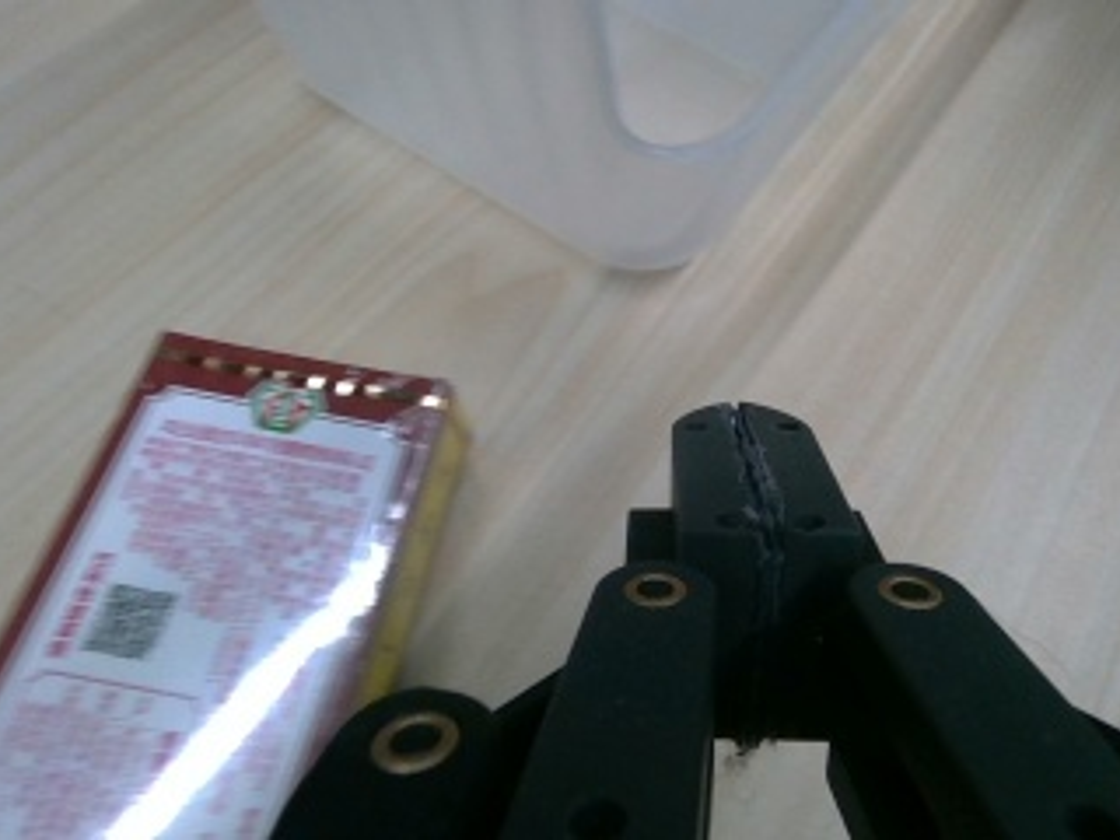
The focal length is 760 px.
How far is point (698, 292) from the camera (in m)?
0.189
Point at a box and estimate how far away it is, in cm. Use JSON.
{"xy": [201, 642], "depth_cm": 11.8}
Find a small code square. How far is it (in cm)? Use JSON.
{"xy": [134, 610], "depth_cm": 11.8}
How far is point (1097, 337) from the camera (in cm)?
19.1
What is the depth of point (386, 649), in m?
0.133
